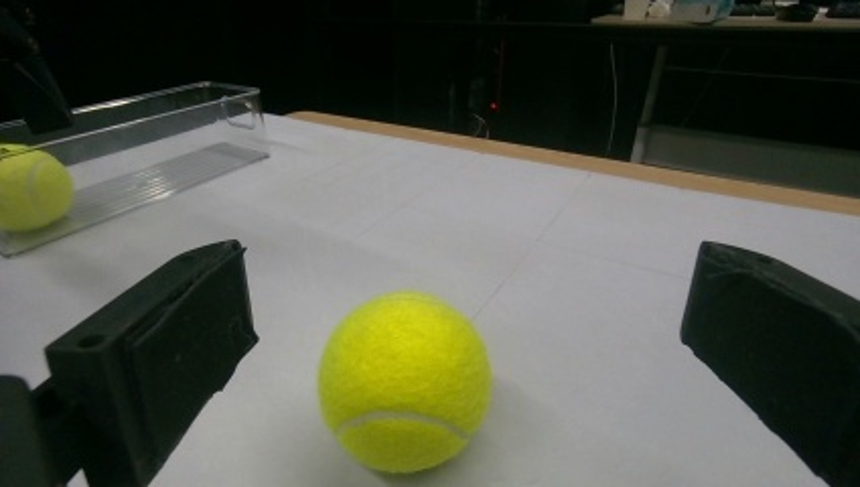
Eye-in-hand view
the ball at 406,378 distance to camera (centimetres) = 14.2
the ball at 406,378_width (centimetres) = 6.3
